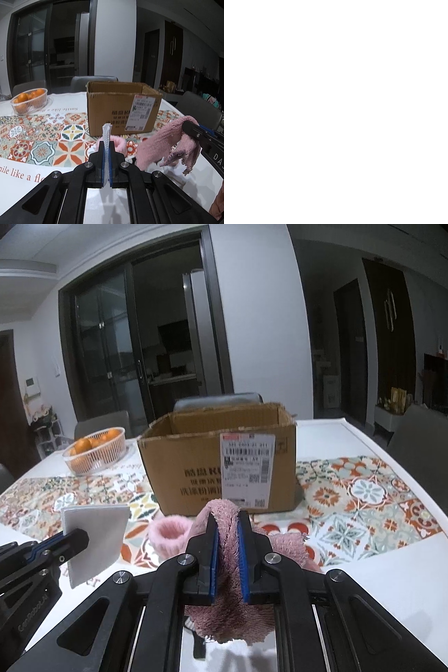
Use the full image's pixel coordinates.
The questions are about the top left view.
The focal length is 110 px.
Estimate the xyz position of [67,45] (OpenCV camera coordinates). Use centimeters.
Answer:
(-140.7, -219.6, 275.5)

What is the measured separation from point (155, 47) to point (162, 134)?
3232mm

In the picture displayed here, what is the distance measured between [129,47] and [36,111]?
143.2 cm

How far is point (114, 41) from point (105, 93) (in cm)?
136.5

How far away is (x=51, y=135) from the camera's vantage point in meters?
0.322

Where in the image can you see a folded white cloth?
(106,132)

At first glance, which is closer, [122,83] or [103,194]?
[103,194]

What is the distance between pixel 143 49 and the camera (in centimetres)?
313.4

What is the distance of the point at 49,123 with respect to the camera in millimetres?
386

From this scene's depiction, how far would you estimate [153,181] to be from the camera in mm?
59

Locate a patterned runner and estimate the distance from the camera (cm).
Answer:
(21, 137), 28.2 cm

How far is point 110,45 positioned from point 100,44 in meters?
0.133

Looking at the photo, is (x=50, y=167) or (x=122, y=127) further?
(x=122, y=127)

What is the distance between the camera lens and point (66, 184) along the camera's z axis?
57mm

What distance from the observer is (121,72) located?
149.3cm

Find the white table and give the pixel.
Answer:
(4, 185)

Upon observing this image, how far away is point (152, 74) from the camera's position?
9.385 feet

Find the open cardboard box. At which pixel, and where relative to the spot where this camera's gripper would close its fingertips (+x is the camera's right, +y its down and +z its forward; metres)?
(123, 106), offset (0.039, -0.056, 0.171)

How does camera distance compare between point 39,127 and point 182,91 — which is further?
point 182,91

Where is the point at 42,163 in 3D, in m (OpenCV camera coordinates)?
(-0.189, 0.140, 0.218)

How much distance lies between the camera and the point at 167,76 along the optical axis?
241.0 centimetres
